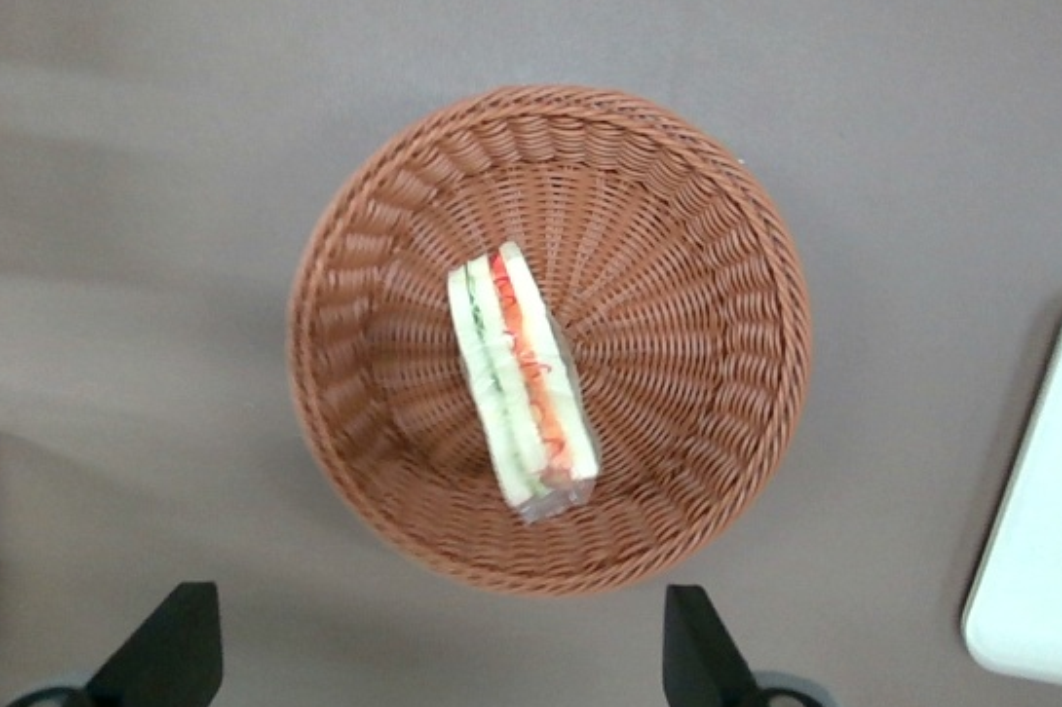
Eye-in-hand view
<question>How wide is the reddish-brown wicker basket from the gripper's point of view (centimetres)? Tell me briefly.</question>
<answer>To fit around the reddish-brown wicker basket, the fingers should spread 29.0 centimetres.</answer>
<question>Tell me how far into the scene the cream tray sits, measured from the camera. I need it in centimetres. Tell me briefly.</question>
<answer>The cream tray lies at roughly 49.5 centimetres from the camera.</answer>
